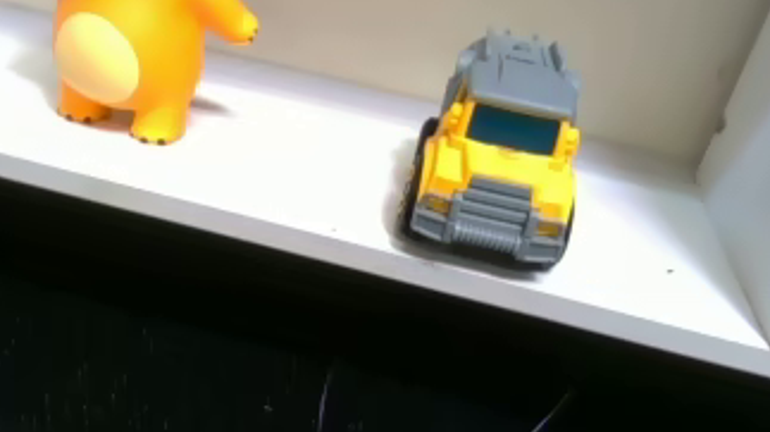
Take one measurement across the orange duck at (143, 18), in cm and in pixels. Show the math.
Real size ≈ 8.2 cm
Edge pixels: (53, 25), (251, 10)
Size in the image = √((251 − 53)² + (25 − 10)²) = 199 px
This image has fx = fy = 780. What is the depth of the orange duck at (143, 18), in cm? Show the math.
Distance from the camera = focal length × real size ÷ size in the image = 780 × 8.2 ÷ 199 = 32.1 cm
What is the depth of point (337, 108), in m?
0.421
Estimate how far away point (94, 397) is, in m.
0.341
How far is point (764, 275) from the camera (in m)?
0.309
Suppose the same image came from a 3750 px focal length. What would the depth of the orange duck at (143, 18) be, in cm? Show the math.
Distance from the camera = focal length × real size ÷ size in the image = 3750 × 8.2 ÷ 199 = 154.5 cm
